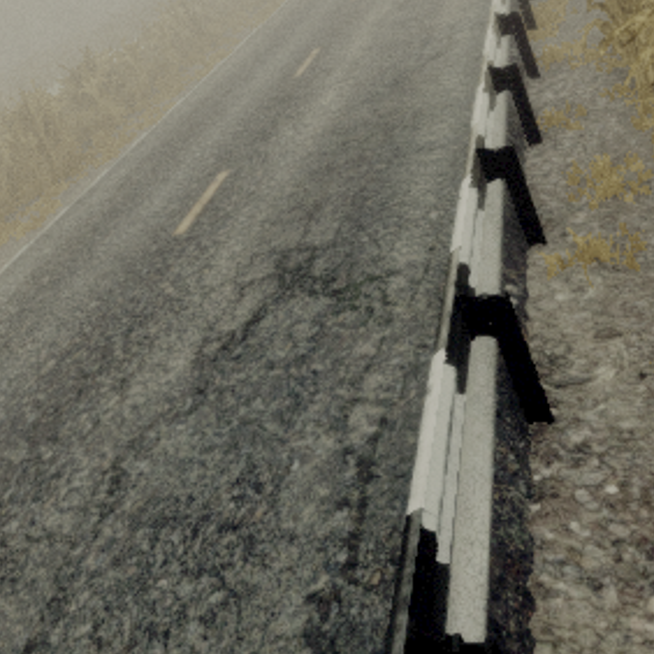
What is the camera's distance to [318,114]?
10.7 meters

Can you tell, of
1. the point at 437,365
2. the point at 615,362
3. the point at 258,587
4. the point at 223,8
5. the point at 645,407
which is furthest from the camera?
the point at 223,8

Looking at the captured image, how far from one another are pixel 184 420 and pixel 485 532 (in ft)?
7.60

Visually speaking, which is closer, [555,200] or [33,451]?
[33,451]

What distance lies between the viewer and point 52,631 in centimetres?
435

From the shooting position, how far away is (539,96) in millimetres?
8845

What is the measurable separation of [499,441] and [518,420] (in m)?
0.23

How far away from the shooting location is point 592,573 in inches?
156

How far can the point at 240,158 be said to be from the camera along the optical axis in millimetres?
10303

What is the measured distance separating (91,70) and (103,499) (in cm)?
1675

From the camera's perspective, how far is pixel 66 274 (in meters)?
9.07

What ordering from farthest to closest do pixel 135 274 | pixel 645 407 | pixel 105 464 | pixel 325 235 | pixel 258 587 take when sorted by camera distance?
1. pixel 135 274
2. pixel 325 235
3. pixel 105 464
4. pixel 645 407
5. pixel 258 587

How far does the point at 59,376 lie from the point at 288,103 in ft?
22.4

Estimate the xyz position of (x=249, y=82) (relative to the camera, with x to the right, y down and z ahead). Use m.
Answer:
(-1.57, -5.00, 14.50)

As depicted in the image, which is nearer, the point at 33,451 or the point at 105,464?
the point at 105,464

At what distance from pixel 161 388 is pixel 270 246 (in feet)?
6.95

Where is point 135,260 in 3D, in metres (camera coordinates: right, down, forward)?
(-2.27, -0.79, 8.52)

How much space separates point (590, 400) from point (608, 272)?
1.33 meters

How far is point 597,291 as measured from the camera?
562 centimetres

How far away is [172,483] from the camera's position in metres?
5.06

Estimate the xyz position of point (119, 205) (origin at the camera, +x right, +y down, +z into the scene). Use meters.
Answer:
(-3.15, -1.84, 10.79)

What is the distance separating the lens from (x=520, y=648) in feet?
12.2

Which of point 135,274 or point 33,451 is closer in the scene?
point 33,451
